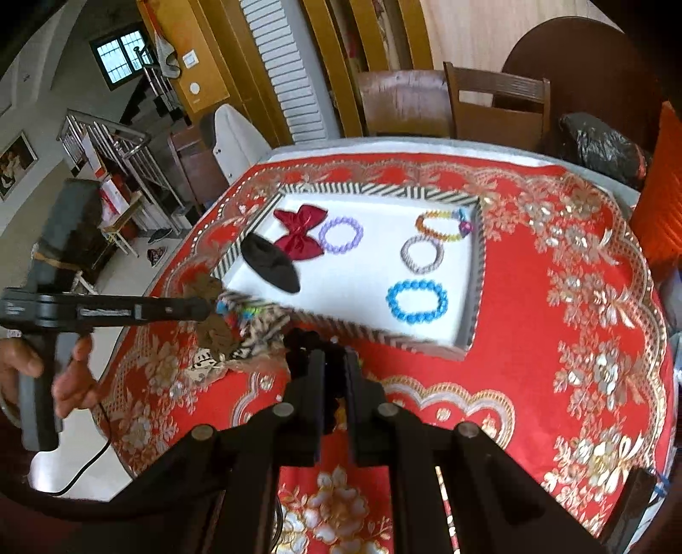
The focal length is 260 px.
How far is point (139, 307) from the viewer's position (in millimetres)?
134

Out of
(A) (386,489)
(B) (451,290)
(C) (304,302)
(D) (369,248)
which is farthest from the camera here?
(D) (369,248)

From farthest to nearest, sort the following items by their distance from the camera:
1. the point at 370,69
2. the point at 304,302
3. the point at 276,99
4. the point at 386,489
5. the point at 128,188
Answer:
the point at 128,188 > the point at 276,99 > the point at 370,69 > the point at 304,302 > the point at 386,489

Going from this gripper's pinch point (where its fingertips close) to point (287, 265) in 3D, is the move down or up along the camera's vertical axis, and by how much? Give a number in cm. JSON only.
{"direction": "up", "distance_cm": 6.7}

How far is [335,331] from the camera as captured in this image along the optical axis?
0.28 meters

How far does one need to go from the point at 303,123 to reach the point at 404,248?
3.472 feet

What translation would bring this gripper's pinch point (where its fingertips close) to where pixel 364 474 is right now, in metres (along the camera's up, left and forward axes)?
(-0.125, -0.030, 0.059)

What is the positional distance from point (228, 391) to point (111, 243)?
141.56 inches

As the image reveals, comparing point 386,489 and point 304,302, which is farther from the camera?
point 304,302

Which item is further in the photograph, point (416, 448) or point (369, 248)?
point (369, 248)

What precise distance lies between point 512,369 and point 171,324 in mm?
459

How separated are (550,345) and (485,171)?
13.85 inches

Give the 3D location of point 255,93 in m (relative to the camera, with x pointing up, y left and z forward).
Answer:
(0.917, 0.342, 0.917)

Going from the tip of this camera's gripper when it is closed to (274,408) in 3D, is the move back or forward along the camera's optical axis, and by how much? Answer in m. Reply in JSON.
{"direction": "back", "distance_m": 0.050}

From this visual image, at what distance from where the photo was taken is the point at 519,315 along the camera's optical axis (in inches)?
9.13

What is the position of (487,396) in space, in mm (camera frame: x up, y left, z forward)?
(-99, -148, 197)

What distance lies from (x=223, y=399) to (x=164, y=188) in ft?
8.13

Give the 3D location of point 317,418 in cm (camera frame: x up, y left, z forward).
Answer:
(-4.2, 0.4, 7.9)

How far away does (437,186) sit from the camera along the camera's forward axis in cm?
39.1

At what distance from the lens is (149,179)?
5.941 ft

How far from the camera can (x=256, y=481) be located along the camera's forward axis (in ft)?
0.16

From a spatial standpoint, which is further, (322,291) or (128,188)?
(128,188)

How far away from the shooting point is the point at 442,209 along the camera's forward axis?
13.53 inches

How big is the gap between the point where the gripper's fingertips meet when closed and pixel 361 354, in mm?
136

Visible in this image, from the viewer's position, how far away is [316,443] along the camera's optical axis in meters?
0.07

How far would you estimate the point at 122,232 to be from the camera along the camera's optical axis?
2380 mm

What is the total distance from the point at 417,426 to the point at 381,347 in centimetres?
19.0
